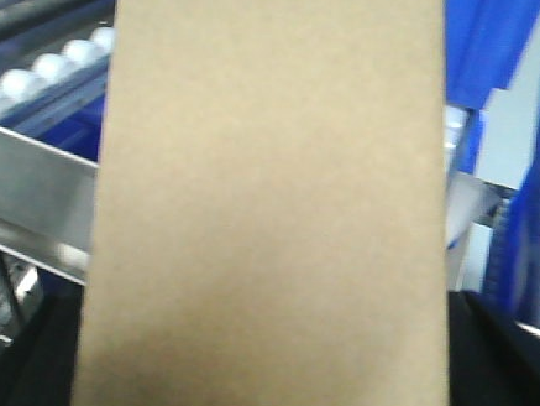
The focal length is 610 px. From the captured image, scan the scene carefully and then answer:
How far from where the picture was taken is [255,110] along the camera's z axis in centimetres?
8.6

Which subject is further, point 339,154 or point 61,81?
point 61,81

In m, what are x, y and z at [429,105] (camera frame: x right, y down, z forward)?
(0.023, -0.014, 0.089)

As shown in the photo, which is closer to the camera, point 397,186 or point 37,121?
point 397,186

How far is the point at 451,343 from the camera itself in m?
0.098

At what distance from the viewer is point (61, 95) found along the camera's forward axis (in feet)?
1.530

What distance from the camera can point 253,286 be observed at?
0.281ft

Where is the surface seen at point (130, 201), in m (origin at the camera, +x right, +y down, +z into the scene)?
(-0.020, 0.000, 0.088)

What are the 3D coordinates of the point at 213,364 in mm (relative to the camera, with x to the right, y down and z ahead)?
(-8, 22, 84)

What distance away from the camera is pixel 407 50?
0.089 m

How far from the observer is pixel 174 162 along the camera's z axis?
86 mm

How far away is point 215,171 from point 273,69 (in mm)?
17

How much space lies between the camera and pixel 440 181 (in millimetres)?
88

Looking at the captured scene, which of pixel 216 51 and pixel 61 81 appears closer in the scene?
pixel 216 51

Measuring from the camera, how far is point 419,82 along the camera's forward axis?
89 mm

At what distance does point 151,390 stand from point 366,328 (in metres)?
0.030

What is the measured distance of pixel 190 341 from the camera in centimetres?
8.5

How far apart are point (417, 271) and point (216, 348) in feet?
0.097

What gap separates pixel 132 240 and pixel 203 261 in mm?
11
